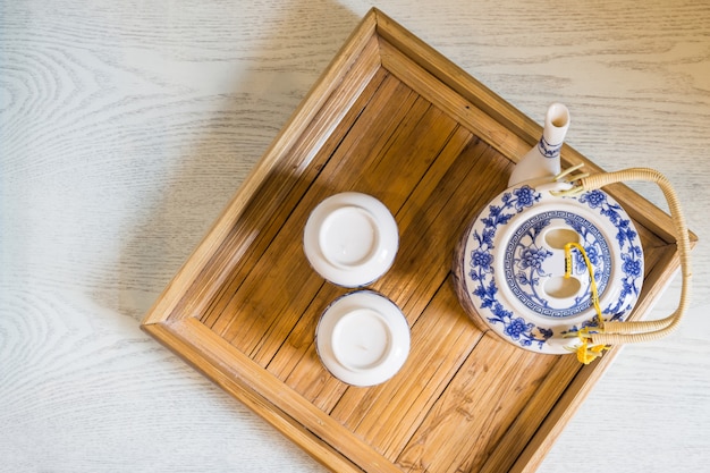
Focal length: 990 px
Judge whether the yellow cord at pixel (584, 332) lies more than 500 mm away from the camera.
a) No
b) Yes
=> b)
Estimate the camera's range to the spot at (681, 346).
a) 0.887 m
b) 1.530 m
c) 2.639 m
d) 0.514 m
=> a)
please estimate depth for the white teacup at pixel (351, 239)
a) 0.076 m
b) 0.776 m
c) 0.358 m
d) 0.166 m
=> b)
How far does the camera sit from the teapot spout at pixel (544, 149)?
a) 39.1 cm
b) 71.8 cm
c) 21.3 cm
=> b)
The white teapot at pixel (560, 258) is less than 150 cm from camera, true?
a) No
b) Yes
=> b)
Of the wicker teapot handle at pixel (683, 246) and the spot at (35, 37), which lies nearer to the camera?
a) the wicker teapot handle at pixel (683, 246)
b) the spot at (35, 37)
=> a)
